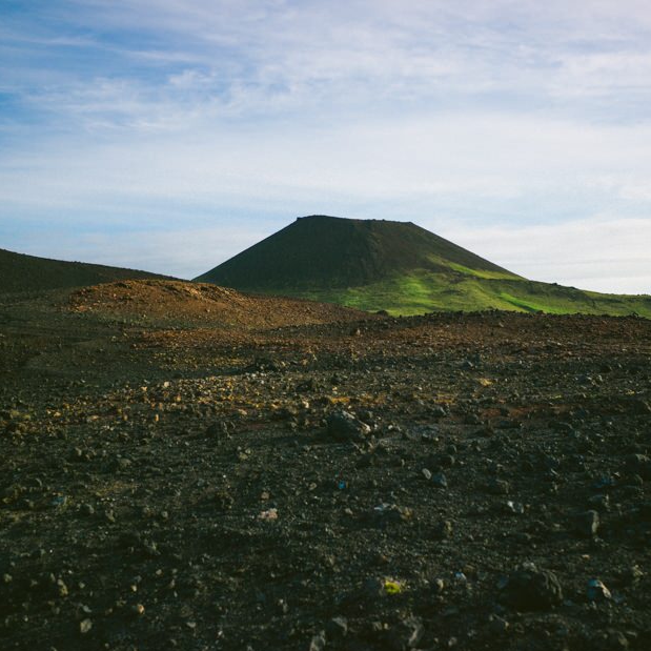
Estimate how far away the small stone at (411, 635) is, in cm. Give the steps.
Opposite edges: (412, 617), (411, 648)
Actual size ≈ 20.2 cm
Size in pixels = sqrt((412 - 411)^2 + (648 - 617)^2) = 31 px
Focal length ≈ 670 px
Distance from the camera = focal length * actual size / size in pixels = 670 * 20.2 / 31 = 436.6 cm
